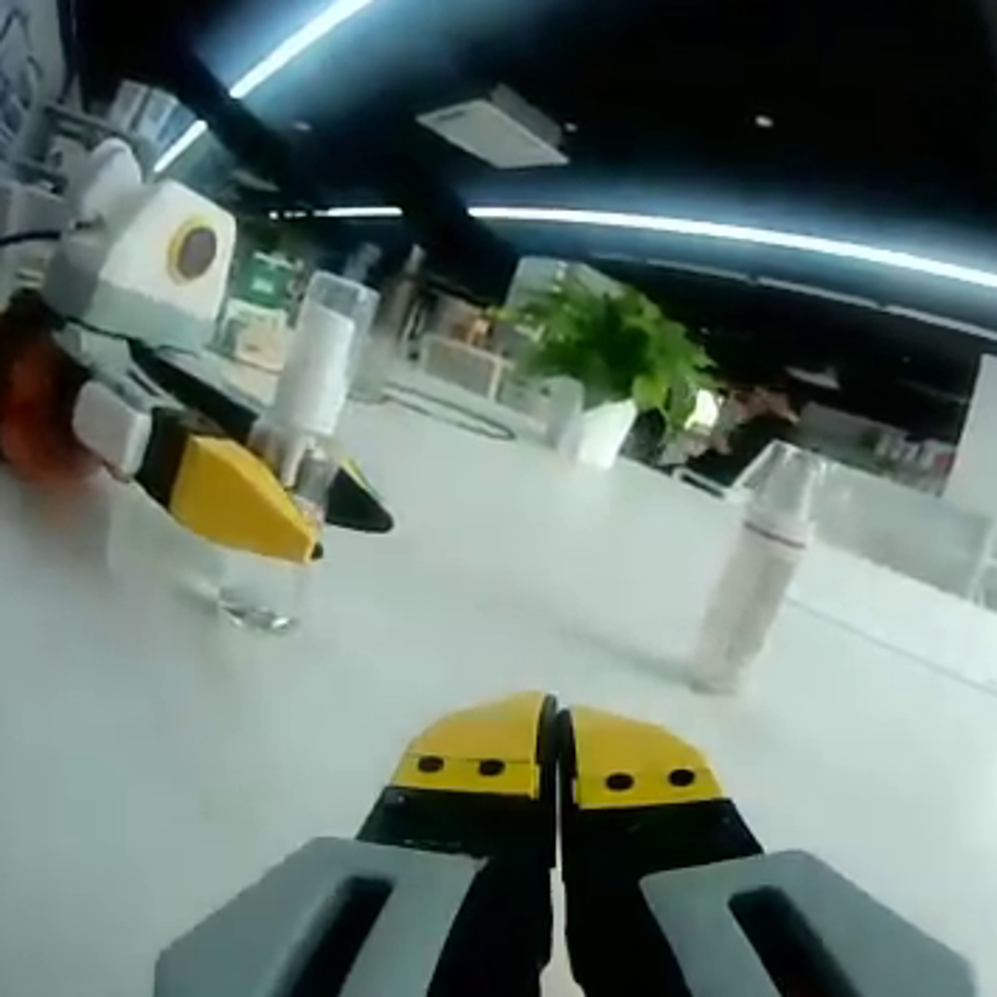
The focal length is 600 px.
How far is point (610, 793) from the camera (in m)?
0.074
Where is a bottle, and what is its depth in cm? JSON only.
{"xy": [782, 512], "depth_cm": 26.0}
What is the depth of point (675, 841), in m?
0.063
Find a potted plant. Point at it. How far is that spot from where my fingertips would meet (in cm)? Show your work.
Where the fingertips would meet: at (627, 662), depth ≈ 12.8 cm
Potted plant: at (619, 344), depth ≈ 97.2 cm
Forward = object depth − fingertip depth = 97.2 − 12.8 = 84.4 cm
Right of the fingertips ≈ 5.6 cm
Down from the fingertips ≈ -17.7 cm
Total distance = √(forward² + right² + down²) = √(84.4² + 5.6² + (-17.7)²) = 86.4 cm
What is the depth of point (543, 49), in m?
3.013
